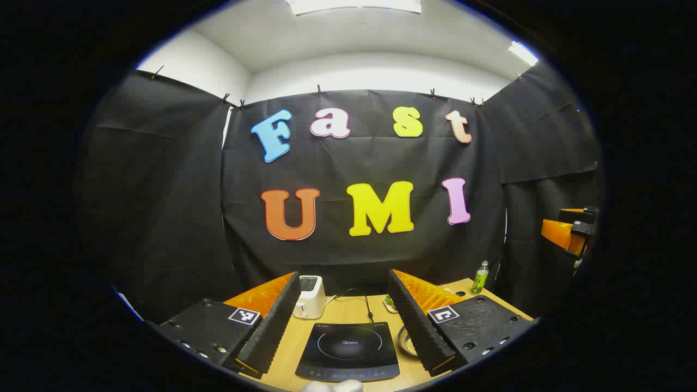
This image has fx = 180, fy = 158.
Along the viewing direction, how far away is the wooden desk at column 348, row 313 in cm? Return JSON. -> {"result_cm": 60.4}
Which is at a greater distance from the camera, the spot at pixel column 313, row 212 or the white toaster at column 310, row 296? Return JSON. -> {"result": "spot at pixel column 313, row 212"}
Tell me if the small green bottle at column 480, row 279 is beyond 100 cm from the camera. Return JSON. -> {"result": false}
